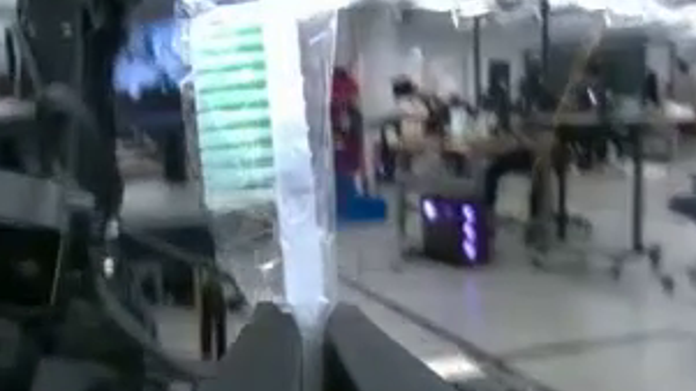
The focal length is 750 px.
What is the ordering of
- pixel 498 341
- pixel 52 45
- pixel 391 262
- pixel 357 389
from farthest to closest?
pixel 391 262 > pixel 498 341 > pixel 52 45 > pixel 357 389

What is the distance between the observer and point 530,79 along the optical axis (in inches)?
203.74

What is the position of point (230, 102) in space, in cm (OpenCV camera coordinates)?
(-1.9, -1.5, 12.1)

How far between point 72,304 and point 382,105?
4960mm

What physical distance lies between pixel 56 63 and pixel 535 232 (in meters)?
5.125

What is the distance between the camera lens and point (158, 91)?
111.0 centimetres

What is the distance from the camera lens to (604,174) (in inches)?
215.32

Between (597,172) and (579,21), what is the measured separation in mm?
1042

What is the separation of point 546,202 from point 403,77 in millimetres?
1270

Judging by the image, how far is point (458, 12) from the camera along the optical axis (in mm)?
5085

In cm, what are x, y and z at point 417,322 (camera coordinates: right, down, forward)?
(33.8, 65.4, 394.9)

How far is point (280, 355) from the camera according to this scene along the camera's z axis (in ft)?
0.280

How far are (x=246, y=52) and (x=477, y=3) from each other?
5.180 m

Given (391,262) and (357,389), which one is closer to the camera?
(357,389)

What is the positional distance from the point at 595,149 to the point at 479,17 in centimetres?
116.5

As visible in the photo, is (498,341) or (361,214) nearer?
(498,341)

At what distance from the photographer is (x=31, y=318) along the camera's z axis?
282 millimetres

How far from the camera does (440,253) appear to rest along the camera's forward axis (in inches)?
204.93

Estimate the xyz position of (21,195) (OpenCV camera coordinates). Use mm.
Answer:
(-126, 0, 276)

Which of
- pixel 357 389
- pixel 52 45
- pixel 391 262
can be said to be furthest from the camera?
pixel 391 262

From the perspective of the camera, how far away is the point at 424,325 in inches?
153.96

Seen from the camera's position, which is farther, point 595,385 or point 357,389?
point 595,385

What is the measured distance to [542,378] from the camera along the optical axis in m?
3.218
